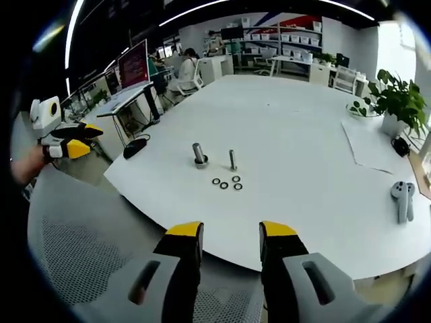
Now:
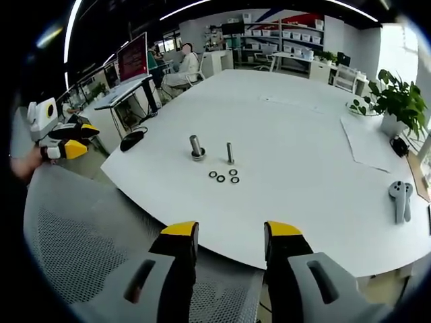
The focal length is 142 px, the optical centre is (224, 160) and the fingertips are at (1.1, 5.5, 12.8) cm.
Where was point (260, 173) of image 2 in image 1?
[263, 179]
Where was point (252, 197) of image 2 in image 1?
[255, 203]
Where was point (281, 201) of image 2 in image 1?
[283, 206]
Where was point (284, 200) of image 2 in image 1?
[285, 205]
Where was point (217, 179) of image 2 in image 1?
[220, 186]
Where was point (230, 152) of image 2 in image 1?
[233, 159]
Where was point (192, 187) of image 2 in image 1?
[195, 194]
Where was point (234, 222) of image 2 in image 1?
[237, 228]
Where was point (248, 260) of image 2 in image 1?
[251, 265]
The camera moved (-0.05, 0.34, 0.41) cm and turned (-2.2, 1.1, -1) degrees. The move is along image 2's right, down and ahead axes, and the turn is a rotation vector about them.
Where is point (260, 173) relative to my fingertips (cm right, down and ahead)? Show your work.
Match in image 1: (263, 179)
Lens distortion: small
Without the rotation = (263, 179) rotated by (2.2, -1.1, 1) degrees = (260, 174)
Disparity in y = 174 − 173 = 1 px, too small to triangulate
Estimated depth ≈ 31.3 cm
Right of the camera ≈ 8.4 cm
Down from the camera ≈ 2.8 cm
Offset = (right, down, depth) − fingertips = (8.4, 2.8, 31.3) − (1.1, 5.5, 12.8) = (7.3, -2.7, 18.5) cm
Would the fingertips close on that exact spot? no
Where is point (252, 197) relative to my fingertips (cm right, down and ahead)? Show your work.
Match in image 1: (255, 203)
Lens distortion: small
Without the rotation = (255, 203) rotated by (2.2, -1.1, 1) degrees = (251, 197)
Disparity in x = 251 − 252 = -1 px, too small to triangulate
Estimated depth ≈ 27.6 cm
Right of the camera ≈ 5.8 cm
Down from the camera ≈ 7.4 cm
Offset = (right, down, depth) − fingertips = (5.8, 7.4, 27.6) − (1.1, 5.5, 12.8) = (4.7, 1.9, 14.8) cm
Would the fingertips close on that exact spot? no
